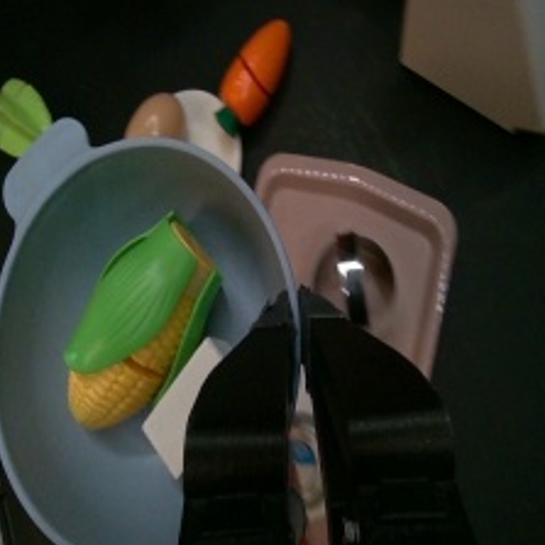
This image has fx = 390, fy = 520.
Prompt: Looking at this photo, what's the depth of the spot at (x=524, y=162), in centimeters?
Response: It's 26.7 centimeters away.

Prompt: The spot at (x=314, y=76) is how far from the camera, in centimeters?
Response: It's about 31.2 centimeters away.

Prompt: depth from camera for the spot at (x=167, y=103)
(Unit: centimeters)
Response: The spot at (x=167, y=103) sits about 30.9 centimeters away.

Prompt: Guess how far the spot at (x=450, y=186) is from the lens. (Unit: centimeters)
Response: Depth: 27.7 centimeters.

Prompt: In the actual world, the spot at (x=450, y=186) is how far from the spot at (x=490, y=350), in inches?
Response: It's about 3.6 inches.

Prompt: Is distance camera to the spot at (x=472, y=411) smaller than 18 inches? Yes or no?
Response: yes

